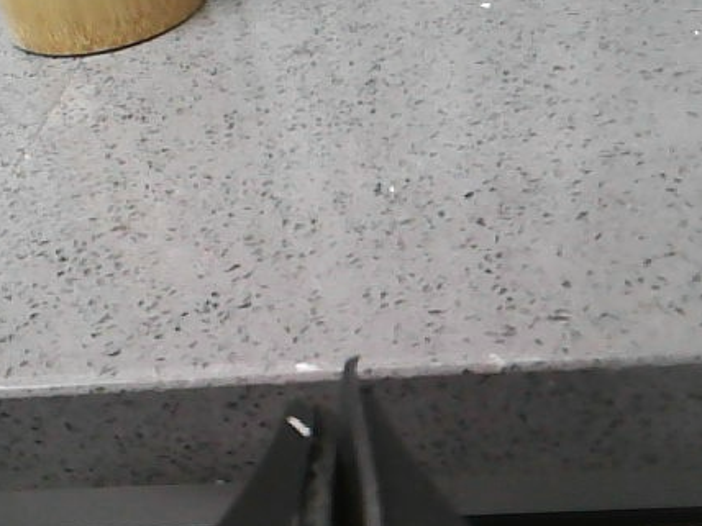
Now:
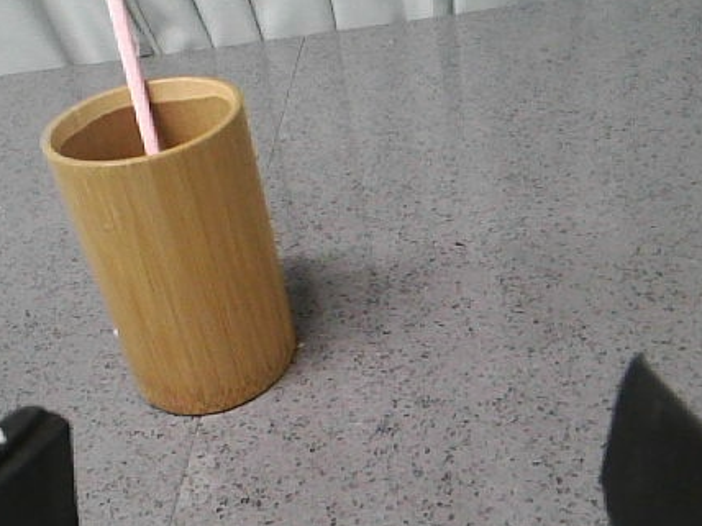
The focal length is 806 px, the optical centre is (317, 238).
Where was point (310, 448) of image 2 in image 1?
[212, 72]
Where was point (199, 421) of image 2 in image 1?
[81, 61]
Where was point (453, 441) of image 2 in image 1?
[382, 54]
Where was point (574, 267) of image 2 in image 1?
out of view
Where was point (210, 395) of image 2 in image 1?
[93, 25]
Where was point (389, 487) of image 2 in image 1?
[302, 94]
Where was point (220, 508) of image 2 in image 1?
[96, 125]
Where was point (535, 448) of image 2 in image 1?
[480, 51]
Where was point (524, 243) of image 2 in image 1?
out of view
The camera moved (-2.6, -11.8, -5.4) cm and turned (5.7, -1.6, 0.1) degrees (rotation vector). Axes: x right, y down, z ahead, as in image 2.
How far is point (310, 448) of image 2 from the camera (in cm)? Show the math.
In image 1: (212, 72)
Lens distortion: small
Corrected for the turn = (212, 72) rotated by (-5.7, 1.6, -0.1) degrees = (236, 155)
Disparity in y = 155 - 448 = -293 px
Pixels from centre = 155 - 238 = -83 px
Depth = (focal length * move down - pixels from centre * move ahead) / disparity = (806 * (-11.8) - (-83) * (-5.4)) / (-293) = (-9510.8 - 448.2) / (-293) = -9959 / (-293) = 34.0 cm
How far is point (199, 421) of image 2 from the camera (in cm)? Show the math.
In image 1: (81, 61)
Lens distortion: small
Corrected for the turn = (81, 61) rotated by (-5.7, 1.6, -0.1) degrees = (109, 145)
Disparity in y = 145 - 421 = -276 px
Pixels from centre = 145 - 238 = -93 px
Depth = (focal length * move down - pixels from centre * move ahead) / disparity = (806 * (-11.8) - (-93) * (-5.4)) / (-276) = (-9510.8 - 502.2) / (-276) = -10013 / (-276) = 36.3 cm
